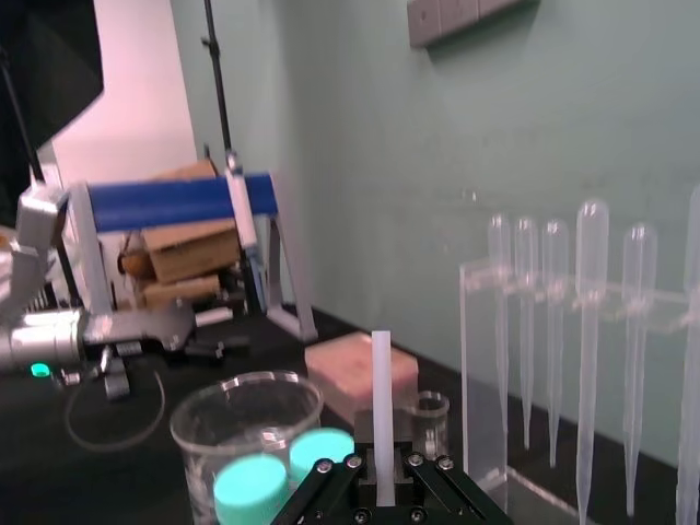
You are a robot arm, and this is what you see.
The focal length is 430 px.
Question: In three-dimensional space, how far apart are the surface at x=171, y=165 and the surface at x=416, y=172? In meters, please.
Answer: 2.000

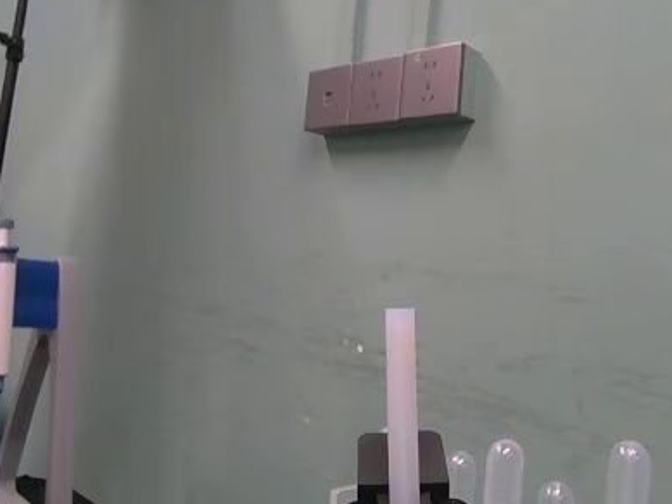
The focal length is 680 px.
Question: In three-dimensional space, how far apart are the surface at x=653, y=263 and the surface at x=177, y=95? In meters, please.
Answer: 0.918

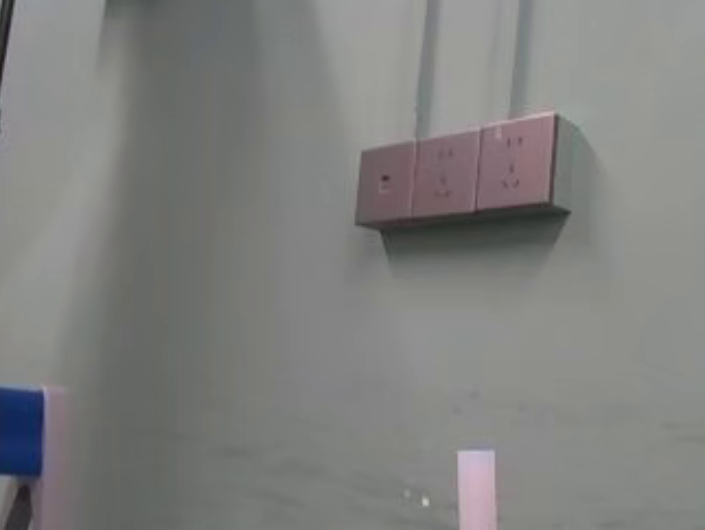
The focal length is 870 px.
Question: In three-dimensional space, how far apart are the surface at x=581, y=358 and the surface at x=239, y=36? In meters, please.
Answer: 0.758

